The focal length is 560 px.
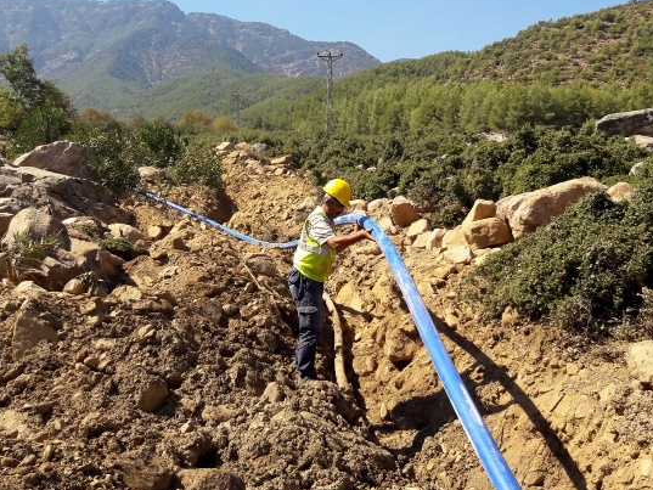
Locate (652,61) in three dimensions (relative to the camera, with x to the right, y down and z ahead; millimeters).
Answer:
(22319, -12587, 38949)

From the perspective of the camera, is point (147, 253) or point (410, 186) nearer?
point (147, 253)

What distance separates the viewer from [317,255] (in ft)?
14.8

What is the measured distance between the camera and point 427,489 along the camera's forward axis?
3741 millimetres

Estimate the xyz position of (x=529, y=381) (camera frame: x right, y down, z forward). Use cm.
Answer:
(148, 99, 410)

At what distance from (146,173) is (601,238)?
31.0 feet

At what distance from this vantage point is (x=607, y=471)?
3.24m

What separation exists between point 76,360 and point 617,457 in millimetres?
3584

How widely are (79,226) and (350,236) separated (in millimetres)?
3723

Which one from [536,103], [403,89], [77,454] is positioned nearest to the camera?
[77,454]

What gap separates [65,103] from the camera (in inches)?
1082

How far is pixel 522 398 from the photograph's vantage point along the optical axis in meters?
4.04

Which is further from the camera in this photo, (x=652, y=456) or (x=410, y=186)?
(x=410, y=186)

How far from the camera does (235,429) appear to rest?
3678mm

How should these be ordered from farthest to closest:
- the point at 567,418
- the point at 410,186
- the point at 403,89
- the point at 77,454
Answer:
1. the point at 403,89
2. the point at 410,186
3. the point at 567,418
4. the point at 77,454

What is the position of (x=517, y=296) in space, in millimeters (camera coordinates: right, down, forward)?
(1550, 415, 4569)

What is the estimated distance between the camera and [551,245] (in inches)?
192

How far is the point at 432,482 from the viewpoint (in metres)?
3.85

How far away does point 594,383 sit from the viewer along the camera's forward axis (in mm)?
3726

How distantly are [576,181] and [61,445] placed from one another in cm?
540

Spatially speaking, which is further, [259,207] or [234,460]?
[259,207]

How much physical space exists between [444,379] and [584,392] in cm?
118

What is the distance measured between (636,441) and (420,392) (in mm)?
1675
